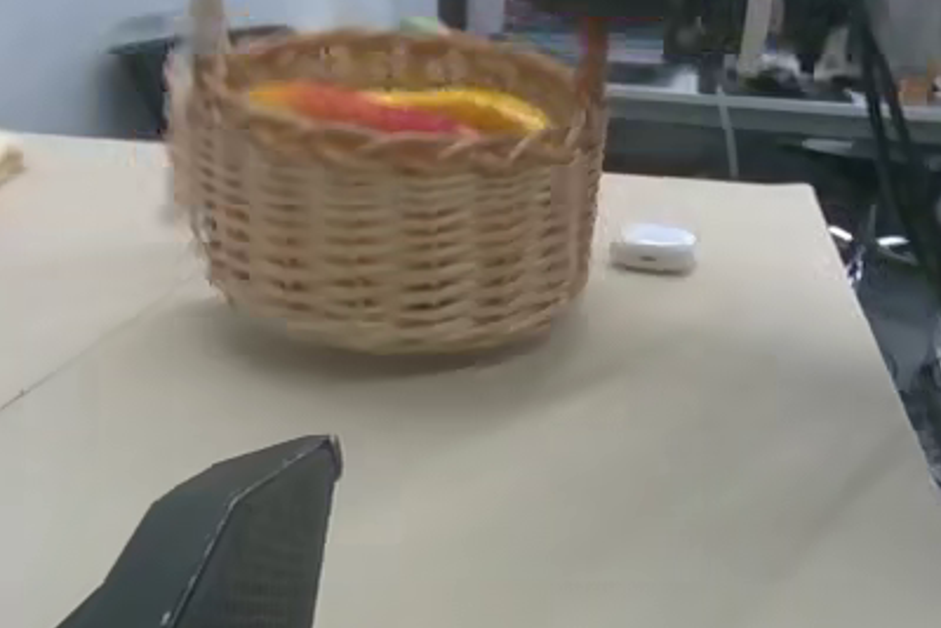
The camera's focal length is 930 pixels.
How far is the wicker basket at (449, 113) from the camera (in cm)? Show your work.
Real size ≈ 19.4 cm
Endpoints: (173, 70), (603, 138)
Apparent size = √((603 - 173)² + (138 - 70)²) = 435 px
Depth = focal length × real size / apparent size = 930 × 19.4 / 435 = 41.5 cm
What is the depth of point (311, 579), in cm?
9.2
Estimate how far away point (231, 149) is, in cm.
39.0
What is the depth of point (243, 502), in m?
0.076
